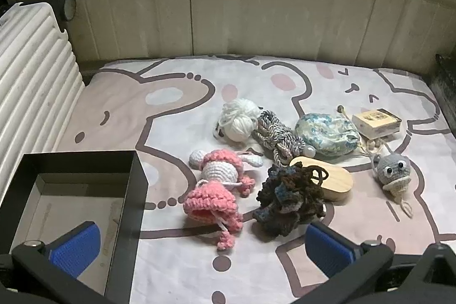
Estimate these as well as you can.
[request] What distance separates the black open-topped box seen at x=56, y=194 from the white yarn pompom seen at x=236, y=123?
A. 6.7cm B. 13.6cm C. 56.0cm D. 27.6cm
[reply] D
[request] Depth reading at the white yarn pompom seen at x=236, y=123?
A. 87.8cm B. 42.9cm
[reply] B
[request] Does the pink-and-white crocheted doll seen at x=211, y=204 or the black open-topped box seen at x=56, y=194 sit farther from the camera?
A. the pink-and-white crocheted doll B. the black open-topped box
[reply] B
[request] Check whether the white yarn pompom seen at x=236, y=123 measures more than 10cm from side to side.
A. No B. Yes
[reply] A
